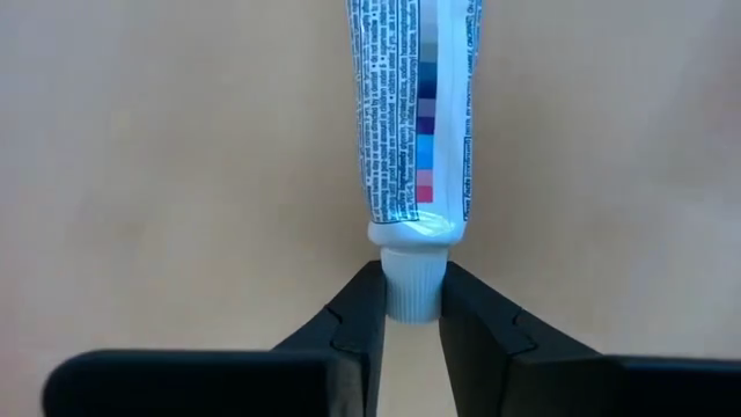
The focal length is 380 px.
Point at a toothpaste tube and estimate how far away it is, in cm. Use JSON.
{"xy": [412, 35], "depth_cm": 7.8}
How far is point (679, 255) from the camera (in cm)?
10.1
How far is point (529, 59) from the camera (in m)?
0.09
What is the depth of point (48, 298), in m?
0.13
